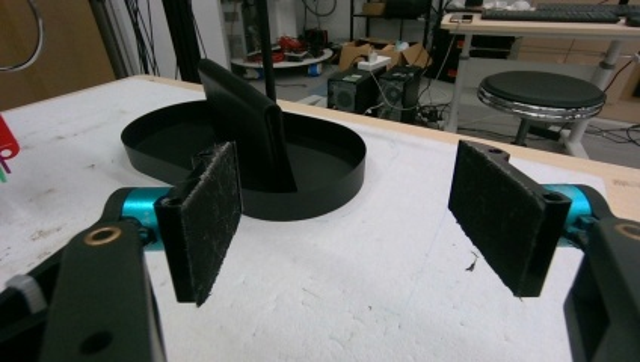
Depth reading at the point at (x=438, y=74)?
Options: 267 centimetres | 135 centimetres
267 centimetres
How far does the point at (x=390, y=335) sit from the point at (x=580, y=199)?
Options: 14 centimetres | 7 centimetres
14 centimetres
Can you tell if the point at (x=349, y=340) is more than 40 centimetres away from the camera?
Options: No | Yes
No
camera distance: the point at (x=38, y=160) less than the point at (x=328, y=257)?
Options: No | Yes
No
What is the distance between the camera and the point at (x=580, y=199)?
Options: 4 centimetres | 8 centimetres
8 centimetres
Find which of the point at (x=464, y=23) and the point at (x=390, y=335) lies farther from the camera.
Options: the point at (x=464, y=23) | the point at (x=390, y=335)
the point at (x=464, y=23)
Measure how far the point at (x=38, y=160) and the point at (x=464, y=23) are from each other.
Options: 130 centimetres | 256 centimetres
130 centimetres
